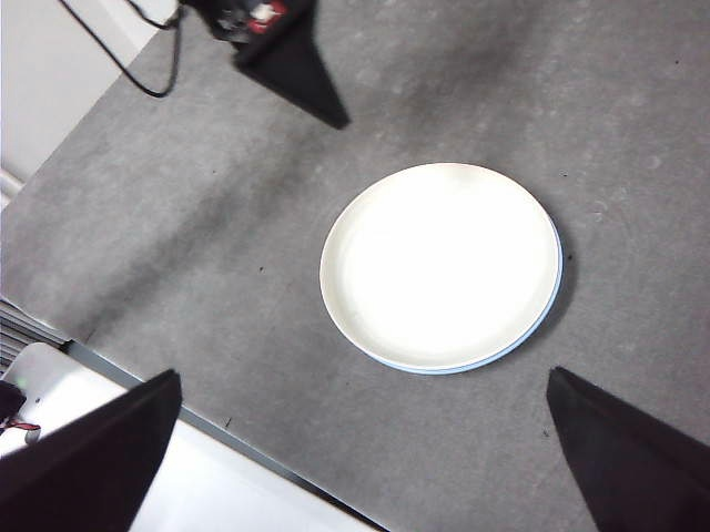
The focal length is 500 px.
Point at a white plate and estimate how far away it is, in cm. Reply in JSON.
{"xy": [440, 266], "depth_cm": 45.1}
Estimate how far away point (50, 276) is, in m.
0.624
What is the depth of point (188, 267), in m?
0.557
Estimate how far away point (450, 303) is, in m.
0.431
